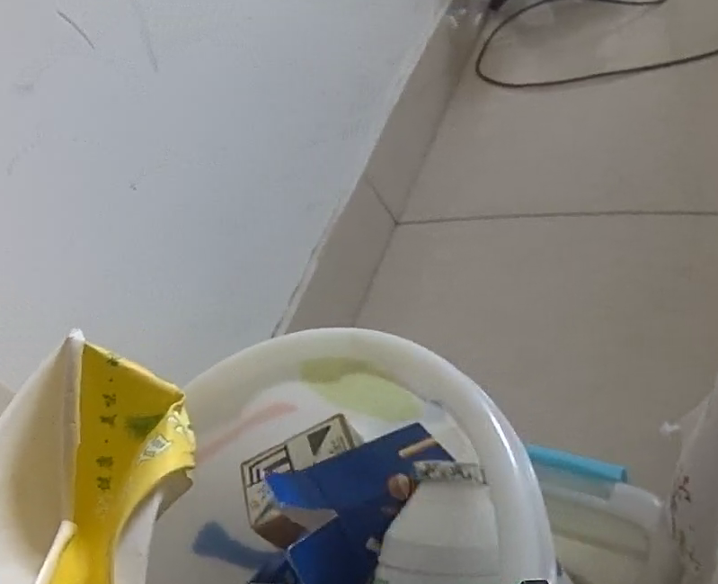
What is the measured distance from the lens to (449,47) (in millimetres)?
928

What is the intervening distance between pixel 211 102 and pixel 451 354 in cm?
35.2

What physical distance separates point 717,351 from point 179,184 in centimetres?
50.4

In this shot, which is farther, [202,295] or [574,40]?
[574,40]

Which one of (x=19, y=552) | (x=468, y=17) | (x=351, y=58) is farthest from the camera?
(x=468, y=17)

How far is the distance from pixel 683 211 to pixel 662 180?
5.9cm

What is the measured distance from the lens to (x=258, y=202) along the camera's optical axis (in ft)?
1.943

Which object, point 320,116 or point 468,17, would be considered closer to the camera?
point 320,116

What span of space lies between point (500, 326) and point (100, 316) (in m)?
0.389

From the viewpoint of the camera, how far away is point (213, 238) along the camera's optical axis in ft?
1.783

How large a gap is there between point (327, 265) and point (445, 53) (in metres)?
0.471

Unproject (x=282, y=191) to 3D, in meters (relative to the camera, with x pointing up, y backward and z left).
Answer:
(0.107, -0.619, 0.080)

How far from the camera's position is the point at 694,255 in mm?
544

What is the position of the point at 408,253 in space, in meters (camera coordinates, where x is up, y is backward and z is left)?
(0.049, -0.747, -0.061)

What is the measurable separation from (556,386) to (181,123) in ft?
1.381

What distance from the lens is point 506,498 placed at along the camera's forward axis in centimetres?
14.5

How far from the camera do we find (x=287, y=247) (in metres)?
0.621

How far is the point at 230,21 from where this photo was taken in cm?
55.7

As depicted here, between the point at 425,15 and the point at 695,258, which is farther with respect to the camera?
the point at 425,15

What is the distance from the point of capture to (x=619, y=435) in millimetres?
468

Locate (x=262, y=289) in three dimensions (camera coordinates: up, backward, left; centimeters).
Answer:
(0.4, -59.2, 9.6)

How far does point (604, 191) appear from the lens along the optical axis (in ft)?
2.163

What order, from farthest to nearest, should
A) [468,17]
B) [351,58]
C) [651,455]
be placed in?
[468,17]
[351,58]
[651,455]
